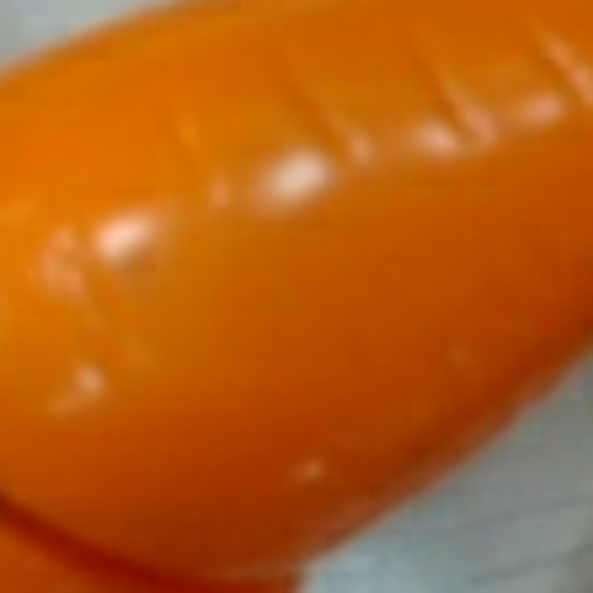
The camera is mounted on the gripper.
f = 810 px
Q1. please estimate depth for the point at (323, 355)
A1. About 4.9 cm.

Q2. Camera-to-point at (125, 312) range?
A2. Somewhere near 4.9 cm.

Q3. Distance of the orange carrot seen at (307, 280) from the lens?
A3. The orange carrot seen at (307, 280) sits about 4.9 cm away.

Q4. Find the depth of the point at (232, 435).
A4. The camera is 4.9 cm from the point at (232, 435).

Q5. How far back from the lens is the point at (29, 178)?
A5. 5.1 cm or so.

Q6. From the camera, how far is the point at (307, 520)?
A6. 5.5 cm or so.

